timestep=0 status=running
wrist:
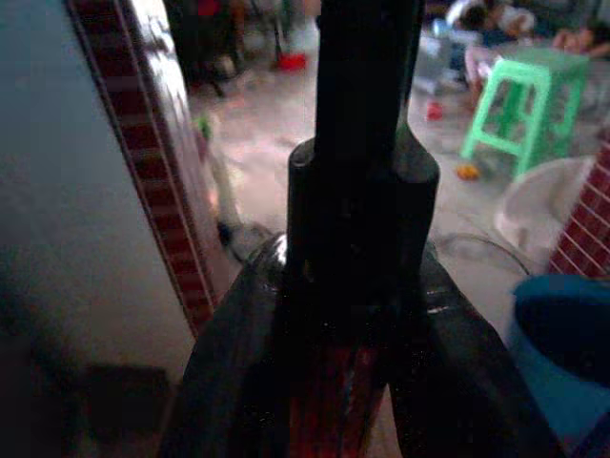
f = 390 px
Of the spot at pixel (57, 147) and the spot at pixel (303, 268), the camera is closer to the spot at pixel (303, 268).
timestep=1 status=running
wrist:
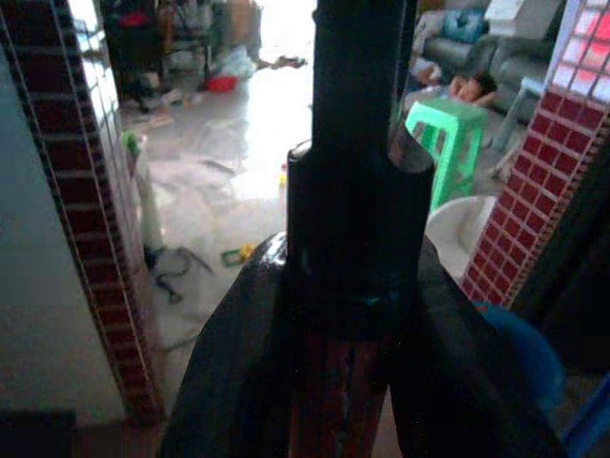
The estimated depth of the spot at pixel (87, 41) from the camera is 475 millimetres.
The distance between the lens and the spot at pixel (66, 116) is 470 millimetres.
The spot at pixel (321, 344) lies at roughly 70 millimetres from the camera.
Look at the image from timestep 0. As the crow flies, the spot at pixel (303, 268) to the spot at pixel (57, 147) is 608 millimetres.
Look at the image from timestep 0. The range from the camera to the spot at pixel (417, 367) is 64 millimetres.
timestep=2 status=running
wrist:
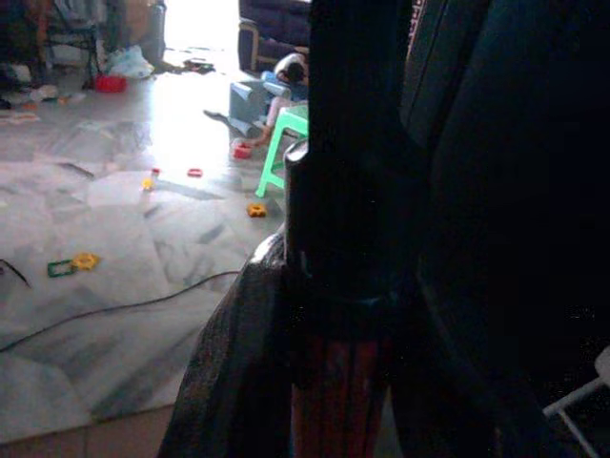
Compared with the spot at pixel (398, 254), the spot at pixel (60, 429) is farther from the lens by 766 millimetres.
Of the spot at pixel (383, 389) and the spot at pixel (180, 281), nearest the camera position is the spot at pixel (383, 389).
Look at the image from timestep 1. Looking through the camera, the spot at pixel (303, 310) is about 68 millimetres away.
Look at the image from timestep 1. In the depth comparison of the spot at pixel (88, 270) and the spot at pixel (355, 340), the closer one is the spot at pixel (355, 340).
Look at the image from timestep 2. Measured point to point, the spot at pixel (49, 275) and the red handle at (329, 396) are 1357 millimetres apart.
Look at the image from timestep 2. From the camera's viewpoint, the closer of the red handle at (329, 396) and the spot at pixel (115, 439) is the red handle at (329, 396).
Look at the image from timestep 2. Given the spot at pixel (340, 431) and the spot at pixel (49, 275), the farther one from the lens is the spot at pixel (49, 275).
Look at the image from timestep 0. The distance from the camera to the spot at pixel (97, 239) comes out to 650 millimetres.
